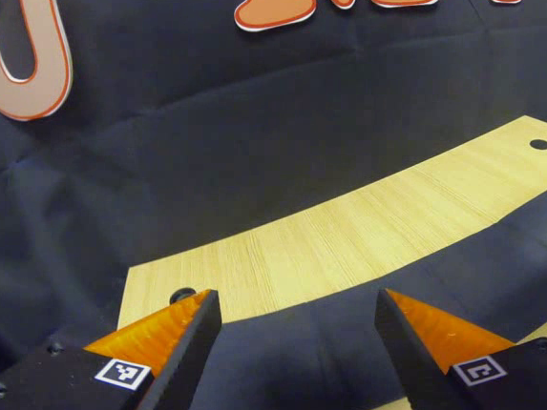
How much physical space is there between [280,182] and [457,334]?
1.342 ft

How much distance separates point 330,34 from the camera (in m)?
0.34

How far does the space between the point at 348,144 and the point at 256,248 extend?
24.1cm

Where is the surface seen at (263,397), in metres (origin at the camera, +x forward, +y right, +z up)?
(0.245, -0.013, -0.216)

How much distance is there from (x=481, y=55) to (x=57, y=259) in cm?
89.1

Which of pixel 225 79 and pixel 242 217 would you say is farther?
pixel 242 217

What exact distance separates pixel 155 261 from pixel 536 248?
59.6 centimetres

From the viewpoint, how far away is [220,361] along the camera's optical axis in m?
0.30

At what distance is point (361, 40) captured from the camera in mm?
353

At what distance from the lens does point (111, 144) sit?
0.38m

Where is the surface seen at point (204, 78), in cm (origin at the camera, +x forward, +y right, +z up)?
(35.2, -9.1, 18.0)

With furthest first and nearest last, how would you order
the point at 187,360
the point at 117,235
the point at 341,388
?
the point at 117,235
the point at 341,388
the point at 187,360

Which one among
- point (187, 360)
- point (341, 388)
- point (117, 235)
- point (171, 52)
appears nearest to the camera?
point (187, 360)

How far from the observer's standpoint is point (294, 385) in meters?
0.25

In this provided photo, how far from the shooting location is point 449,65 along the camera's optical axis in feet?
1.34

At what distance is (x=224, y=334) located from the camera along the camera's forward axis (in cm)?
33.9

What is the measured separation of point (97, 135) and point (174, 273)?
0.27 meters

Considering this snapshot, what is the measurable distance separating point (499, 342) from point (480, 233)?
1.056 feet

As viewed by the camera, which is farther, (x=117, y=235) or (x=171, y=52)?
(x=117, y=235)

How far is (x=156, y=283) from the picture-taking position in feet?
1.54

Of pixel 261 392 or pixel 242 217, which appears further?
pixel 242 217

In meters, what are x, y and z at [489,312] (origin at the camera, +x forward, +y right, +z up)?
(0.234, 0.210, -0.132)

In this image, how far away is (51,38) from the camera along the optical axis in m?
0.26
